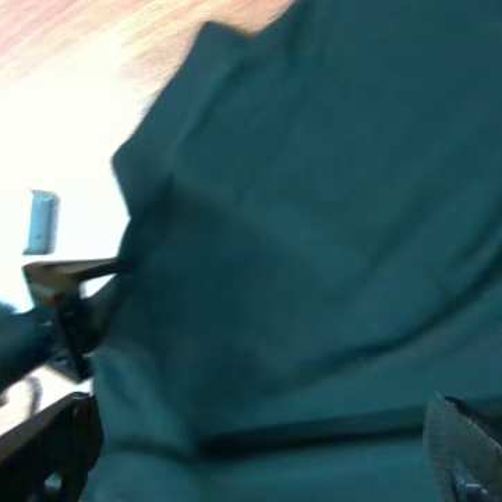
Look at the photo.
The lateral correction needed for the dark fabric located at column 413, row 168 is to the right.
The remaining forward travel before the fingers are even with the dark fabric located at column 413, row 168 is 22 centimeters.
